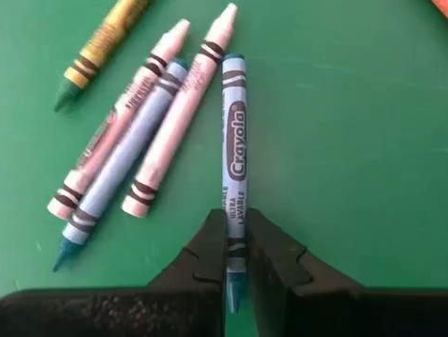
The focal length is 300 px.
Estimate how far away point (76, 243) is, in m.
0.112
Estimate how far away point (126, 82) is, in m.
0.125
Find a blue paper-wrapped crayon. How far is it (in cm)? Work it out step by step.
Position in the image: (233, 141)
Edge pixels: (233, 55), (235, 312)
Span in pixels = √((235 − 233)² + (312 − 55)²) = 257 px
Physical span ≈ 9.0 cm
Depth = focal length × physical span ÷ span in pixels = 300 × 9.0 ÷ 257 = 10.5 cm
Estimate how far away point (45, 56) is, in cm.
13.1
